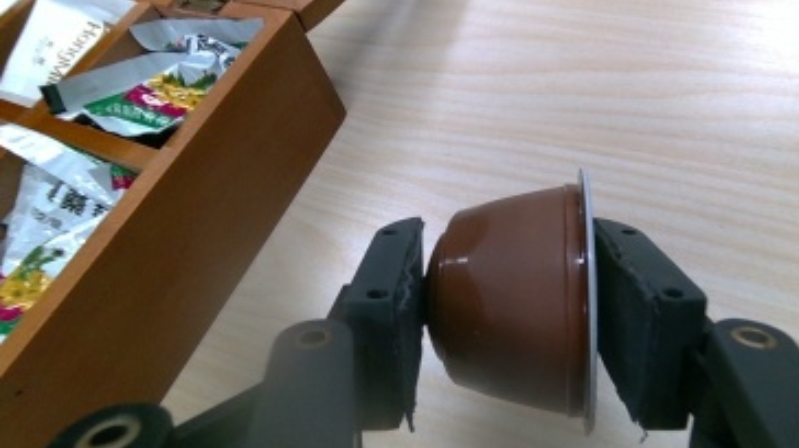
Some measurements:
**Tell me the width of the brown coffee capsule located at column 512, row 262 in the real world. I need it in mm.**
31 mm

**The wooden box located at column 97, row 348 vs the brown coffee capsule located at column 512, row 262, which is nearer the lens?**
The brown coffee capsule

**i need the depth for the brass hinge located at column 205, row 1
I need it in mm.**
176 mm

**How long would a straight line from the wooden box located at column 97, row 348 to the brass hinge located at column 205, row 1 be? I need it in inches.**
5.0 in

